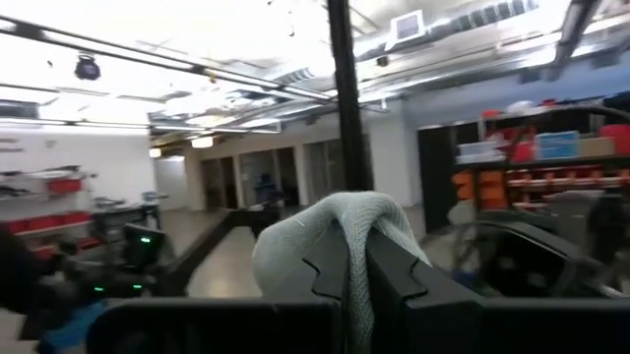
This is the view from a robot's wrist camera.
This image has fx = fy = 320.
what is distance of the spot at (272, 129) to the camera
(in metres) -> 5.753 m
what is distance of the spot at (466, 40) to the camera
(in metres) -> 4.218 m
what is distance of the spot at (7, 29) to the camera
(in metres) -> 2.654 m
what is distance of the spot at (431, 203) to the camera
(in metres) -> 4.796 m
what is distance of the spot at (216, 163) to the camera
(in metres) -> 5.673 m
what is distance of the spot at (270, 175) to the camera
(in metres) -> 5.697 m
